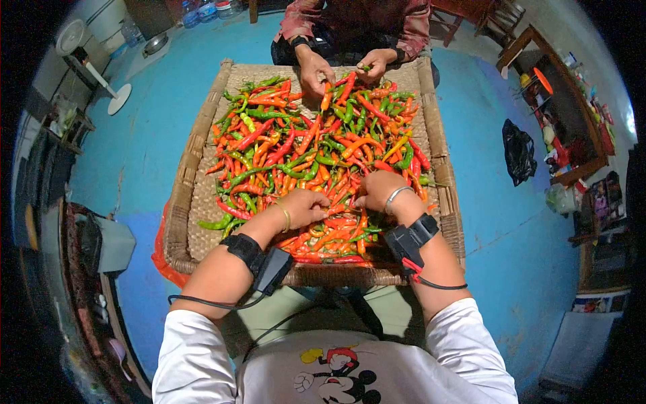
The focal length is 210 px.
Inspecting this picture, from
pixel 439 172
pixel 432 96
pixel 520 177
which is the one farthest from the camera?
pixel 520 177

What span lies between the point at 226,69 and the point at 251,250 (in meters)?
0.57

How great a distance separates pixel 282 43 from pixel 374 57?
0.27 m

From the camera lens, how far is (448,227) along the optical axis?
363 mm

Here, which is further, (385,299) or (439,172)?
(439,172)

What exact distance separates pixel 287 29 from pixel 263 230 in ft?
1.77

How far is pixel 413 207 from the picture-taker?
288 mm

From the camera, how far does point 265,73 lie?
1.746 ft

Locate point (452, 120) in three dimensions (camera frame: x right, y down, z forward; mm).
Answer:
(780, -478, 1067)

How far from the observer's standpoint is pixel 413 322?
13.04 inches

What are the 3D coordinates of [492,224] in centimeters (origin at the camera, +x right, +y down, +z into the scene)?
(97.4, 16.8, 92.9)

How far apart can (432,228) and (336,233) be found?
0.21m

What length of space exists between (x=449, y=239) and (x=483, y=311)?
1330 millimetres

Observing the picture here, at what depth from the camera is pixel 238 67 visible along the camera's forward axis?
0.53m

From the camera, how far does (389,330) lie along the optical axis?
32.9 cm

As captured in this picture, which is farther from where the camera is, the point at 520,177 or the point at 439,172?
the point at 520,177

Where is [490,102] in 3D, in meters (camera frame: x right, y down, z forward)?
(1.314, -0.754, 1.154)

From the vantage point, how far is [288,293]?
38.6 centimetres

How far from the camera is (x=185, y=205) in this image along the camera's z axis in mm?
325

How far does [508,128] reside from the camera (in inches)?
42.56

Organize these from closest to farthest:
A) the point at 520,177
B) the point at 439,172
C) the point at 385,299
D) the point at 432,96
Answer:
the point at 385,299 → the point at 439,172 → the point at 432,96 → the point at 520,177

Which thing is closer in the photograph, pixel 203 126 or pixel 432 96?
pixel 203 126

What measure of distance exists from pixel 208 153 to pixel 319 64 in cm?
32.5
